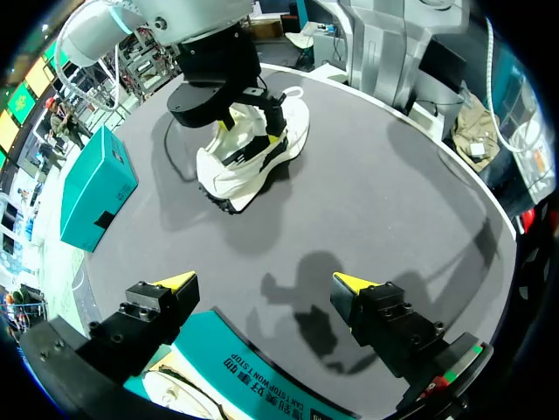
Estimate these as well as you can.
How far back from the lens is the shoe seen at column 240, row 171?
282 millimeters
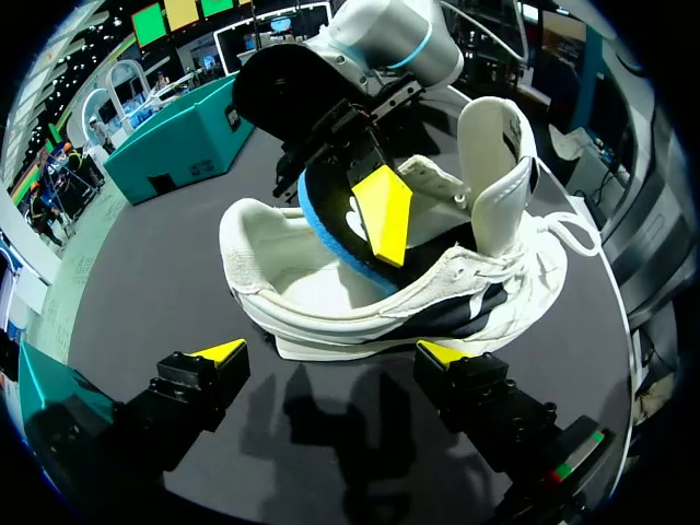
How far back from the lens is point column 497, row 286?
122 millimeters
